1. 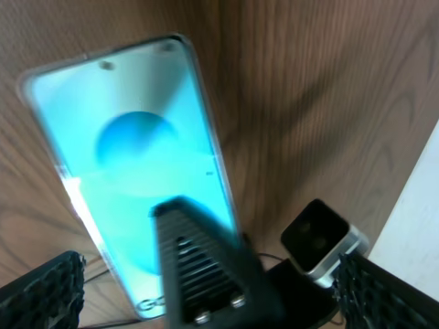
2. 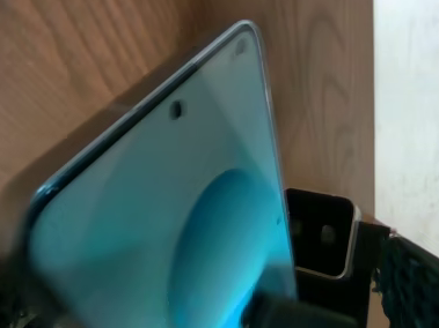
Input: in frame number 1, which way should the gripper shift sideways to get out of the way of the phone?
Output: right
